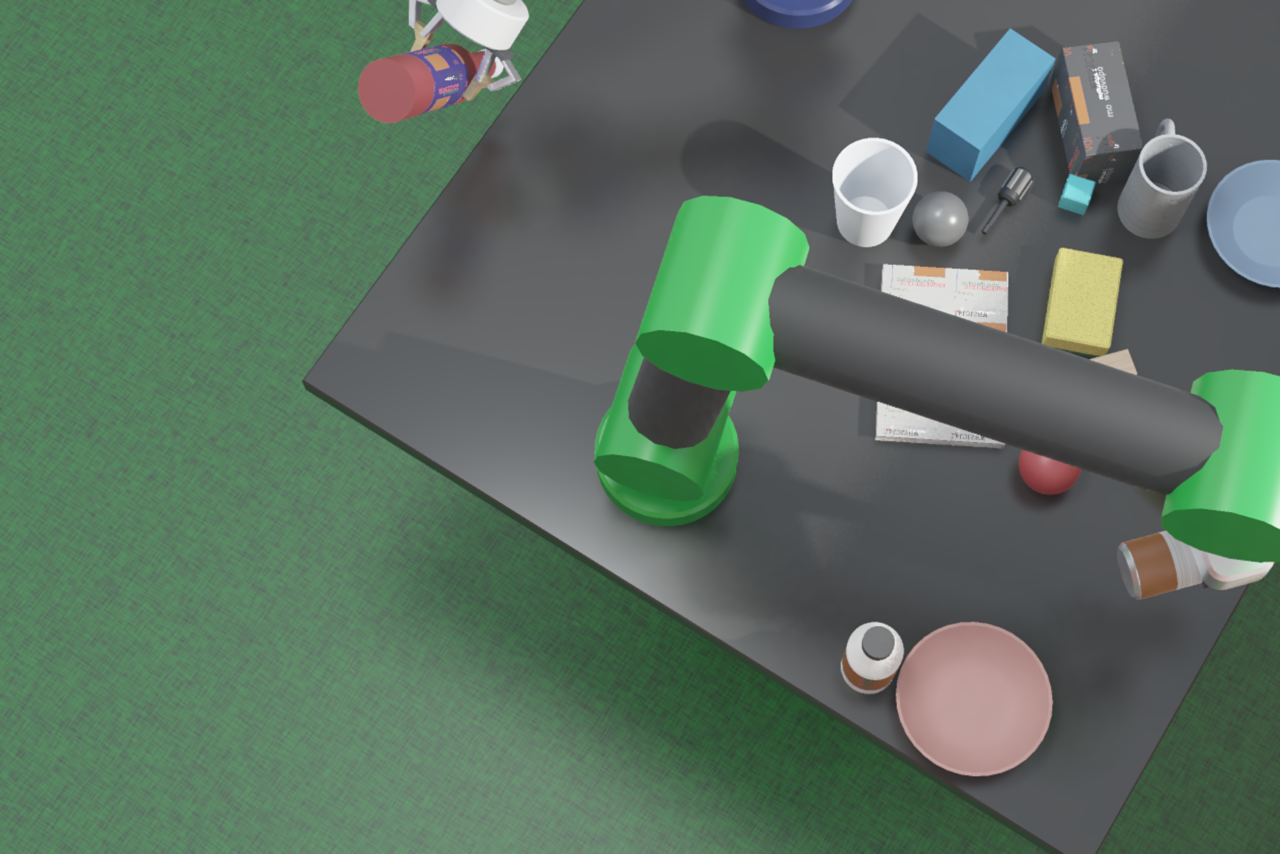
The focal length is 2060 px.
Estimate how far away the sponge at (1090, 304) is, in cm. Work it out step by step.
Actual size ≈ 6.8 cm
Endpoints: (1048, 298), (1115, 308)
Apparent size = √((1115 − 1048)² + (308 − 298)²) = 68 px
Depth = focal length × actual size / apparent size = 2060 × 6.8 / 68 = 206.0 cm
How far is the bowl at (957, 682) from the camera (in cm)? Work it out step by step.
Actual size ≈ 14.6 cm
Endpoints: (918, 643), (1029, 754)
Apparent size = √((1029 − 918)² + (754 − 643)²) = 157 px
Depth = focal length × actual size / apparent size = 2060 × 14.6 / 157 = 191.6 cm
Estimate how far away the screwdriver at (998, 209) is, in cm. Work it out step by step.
Actual size ≈ 8.3 cm
Endpoints: (983, 233), (1026, 169)
Apparent size = √((1026 − 983)² + (233 − 169)²) = 77 px
Depth = focal length × actual size / apparent size = 2060 × 8.3 / 77 = 222.1 cm
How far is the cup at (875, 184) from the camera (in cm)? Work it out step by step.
Actual size ≈ 11.1 cm
Endpoints: (875, 138), (875, 245)
Apparent size = 245 − 138 = 107 px
Depth = focal length × actual size / apparent size = 2060 × 11.1 / 107 = 213.7 cm
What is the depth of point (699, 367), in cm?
162.4
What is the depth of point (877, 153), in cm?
208.0
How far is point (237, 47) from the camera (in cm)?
308.8
